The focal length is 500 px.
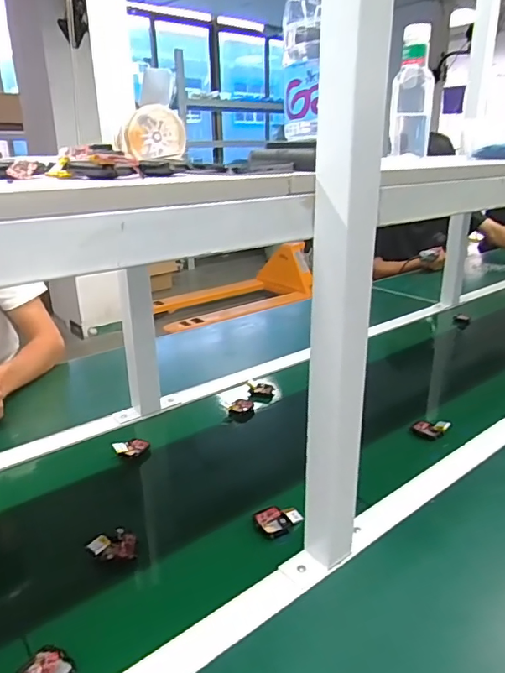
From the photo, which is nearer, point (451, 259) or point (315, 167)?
point (315, 167)

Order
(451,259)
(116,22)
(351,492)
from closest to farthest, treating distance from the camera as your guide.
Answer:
(351,492), (116,22), (451,259)

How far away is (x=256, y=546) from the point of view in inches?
22.82

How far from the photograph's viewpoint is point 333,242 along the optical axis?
0.432 metres

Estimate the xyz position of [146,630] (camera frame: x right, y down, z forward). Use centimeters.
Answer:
(-10.7, 29.8, 50.5)

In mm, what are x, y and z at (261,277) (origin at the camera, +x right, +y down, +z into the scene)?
(50, -339, 2851)

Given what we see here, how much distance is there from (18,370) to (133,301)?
306 millimetres

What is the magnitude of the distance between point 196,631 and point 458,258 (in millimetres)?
1092

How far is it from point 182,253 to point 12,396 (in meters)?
0.680

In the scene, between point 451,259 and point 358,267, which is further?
point 451,259

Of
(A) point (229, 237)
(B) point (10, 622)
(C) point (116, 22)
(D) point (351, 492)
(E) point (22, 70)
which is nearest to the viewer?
(A) point (229, 237)

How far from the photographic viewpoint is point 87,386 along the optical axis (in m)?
1.510

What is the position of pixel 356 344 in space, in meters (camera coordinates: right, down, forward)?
(0.096, 0.007, 0.461)

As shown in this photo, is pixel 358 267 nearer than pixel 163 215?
No

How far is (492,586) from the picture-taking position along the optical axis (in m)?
0.526

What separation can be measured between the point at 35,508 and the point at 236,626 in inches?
28.87

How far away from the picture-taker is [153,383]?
841mm

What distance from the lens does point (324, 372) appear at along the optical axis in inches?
18.91

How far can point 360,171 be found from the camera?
15.85 inches

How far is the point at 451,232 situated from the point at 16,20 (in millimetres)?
2279

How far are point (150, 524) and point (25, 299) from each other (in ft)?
1.677

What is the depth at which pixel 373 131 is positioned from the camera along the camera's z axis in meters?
0.404

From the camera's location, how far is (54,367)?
3.342ft
